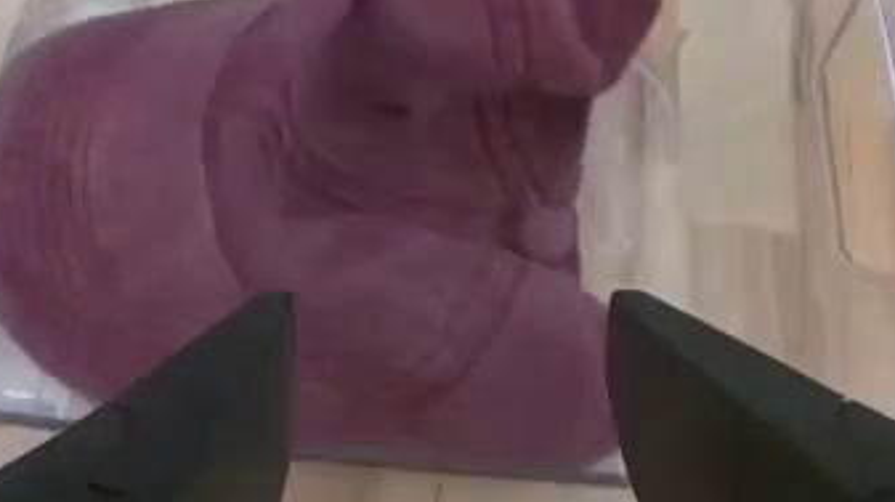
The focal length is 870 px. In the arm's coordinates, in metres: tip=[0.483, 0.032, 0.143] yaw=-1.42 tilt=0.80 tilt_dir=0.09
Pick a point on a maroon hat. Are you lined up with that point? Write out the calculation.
Maroon hat: pixel (269, 158)
Where the gripper would land if lowered vertically: (395, 451)
Offset right in the image ≈ -0.032 m
Offset up in the image ≈ 0.064 m
Image right, in the arm's axes = (cos(yaw), sin(yaw)) = (cos(-1.42), sin(-1.42)) = (0.150, -0.989)
Image up, in the arm's axes = (-sin(yaw), cos(yaw)) = (0.989, 0.150)
Move = offset right * image right + offset up * image up = -0.032 * (0.150, -0.989) + 0.064 * (0.989, 0.150) = (0.058, 0.041) m
New position = tip + move = (0.483, 0.032) + (0.058, 0.041) = (0.541, 0.073) m
Distance to move = sqrt(0.058^2 + 0.041^2) = 0.071 m
Lined up (within 0.02 m)? 0.071 >= 0.02, so no
